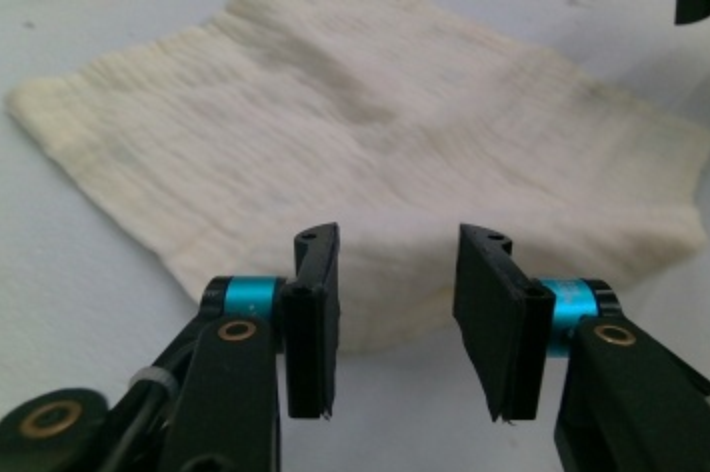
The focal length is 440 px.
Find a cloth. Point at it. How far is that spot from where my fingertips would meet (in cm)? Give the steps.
Where the fingertips would meet: at (393, 268), depth: about 11.4 cm
Cloth: at (357, 115), depth: about 24.1 cm
Forward = object depth - fingertip depth = 24.1 - 11.4 = 12.7 cm
Right of the fingertips: about -0.9 cm
Down from the fingertips: about -7.7 cm
Total distance = sqrt(forward^2 + right^2 + down^2) = sqrt(12.7^2 + (-0.9)^2 + (-7.7)^2) = 14.9 cm
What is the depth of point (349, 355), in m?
0.154
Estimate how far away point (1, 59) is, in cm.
23.5
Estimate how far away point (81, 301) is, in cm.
15.5
